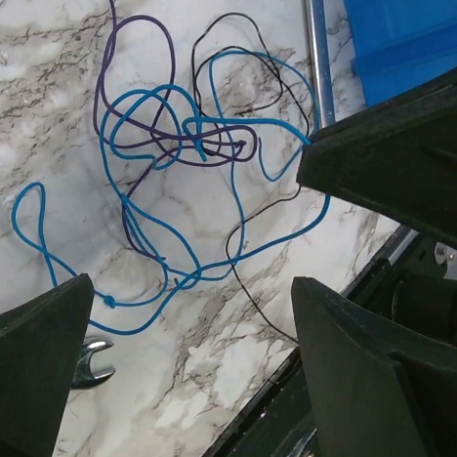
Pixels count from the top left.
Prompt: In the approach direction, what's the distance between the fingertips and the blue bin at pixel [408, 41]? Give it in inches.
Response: 8.9 in

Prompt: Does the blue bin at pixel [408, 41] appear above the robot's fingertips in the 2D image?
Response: yes

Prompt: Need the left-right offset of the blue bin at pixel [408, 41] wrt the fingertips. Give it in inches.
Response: right by 6.4 in

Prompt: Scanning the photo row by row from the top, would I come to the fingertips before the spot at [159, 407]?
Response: yes

